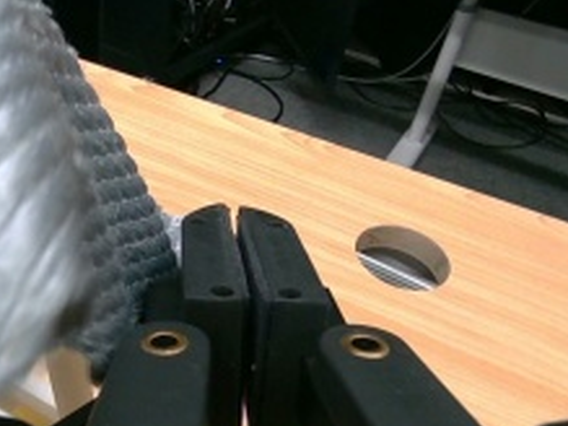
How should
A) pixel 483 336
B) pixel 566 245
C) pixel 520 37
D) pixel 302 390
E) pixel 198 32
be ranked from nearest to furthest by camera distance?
1. pixel 302 390
2. pixel 483 336
3. pixel 566 245
4. pixel 520 37
5. pixel 198 32

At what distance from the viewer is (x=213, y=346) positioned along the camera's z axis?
3.08 inches

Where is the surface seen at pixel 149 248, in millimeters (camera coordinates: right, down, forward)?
(-22, 6, 89)

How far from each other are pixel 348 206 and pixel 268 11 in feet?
5.650

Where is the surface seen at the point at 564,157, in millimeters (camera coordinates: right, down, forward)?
(763, -152, 1730)

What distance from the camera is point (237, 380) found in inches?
3.14

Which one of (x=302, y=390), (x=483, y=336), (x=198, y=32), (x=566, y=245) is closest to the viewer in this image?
(x=302, y=390)

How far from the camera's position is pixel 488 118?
183.1 centimetres

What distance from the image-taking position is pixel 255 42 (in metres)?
1.945

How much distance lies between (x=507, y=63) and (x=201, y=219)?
1.489 metres

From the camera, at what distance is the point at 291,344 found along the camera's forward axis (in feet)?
0.259

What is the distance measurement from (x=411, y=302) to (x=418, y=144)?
1.336 metres

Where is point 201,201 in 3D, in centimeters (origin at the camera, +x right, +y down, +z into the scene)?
(-4.9, -0.7, 32.5)

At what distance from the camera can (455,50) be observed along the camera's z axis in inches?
57.06

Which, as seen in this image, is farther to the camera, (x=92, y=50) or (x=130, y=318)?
(x=92, y=50)

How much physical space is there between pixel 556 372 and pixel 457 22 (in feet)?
4.211

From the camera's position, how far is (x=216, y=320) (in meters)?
0.078

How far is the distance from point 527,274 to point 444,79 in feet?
4.117

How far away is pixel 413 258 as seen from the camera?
32.0 cm

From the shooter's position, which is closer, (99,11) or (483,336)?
(483,336)

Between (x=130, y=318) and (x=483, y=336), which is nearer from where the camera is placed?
(x=130, y=318)

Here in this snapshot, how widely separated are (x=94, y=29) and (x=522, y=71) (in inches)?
42.01

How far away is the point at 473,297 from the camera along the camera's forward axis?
303mm
